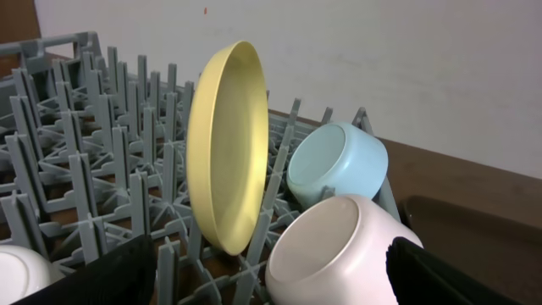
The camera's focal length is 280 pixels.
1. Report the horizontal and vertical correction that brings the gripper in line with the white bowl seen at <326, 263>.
The move is 3.4 centimeters right and 6.3 centimeters down.
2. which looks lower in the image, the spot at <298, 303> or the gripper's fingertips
In the image, the spot at <298, 303> appears lower than the gripper's fingertips.
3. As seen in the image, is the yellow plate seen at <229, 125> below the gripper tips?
No.
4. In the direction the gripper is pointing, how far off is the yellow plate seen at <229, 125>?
18.3 centimeters along the approach axis.
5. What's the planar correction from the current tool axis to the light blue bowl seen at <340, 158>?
In the gripper's own frame, pointing the fingers straight at the light blue bowl seen at <340, 158> calls for a shift of 6.7 centimeters right and 5.3 centimeters down.
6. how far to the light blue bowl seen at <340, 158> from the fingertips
The light blue bowl seen at <340, 158> is 19.4 centimeters away.
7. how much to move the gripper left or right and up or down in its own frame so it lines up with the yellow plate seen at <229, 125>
To center the yellow plate seen at <229, 125> on the tool axis, the gripper moves 4.3 centimeters left and 2.3 centimeters down.
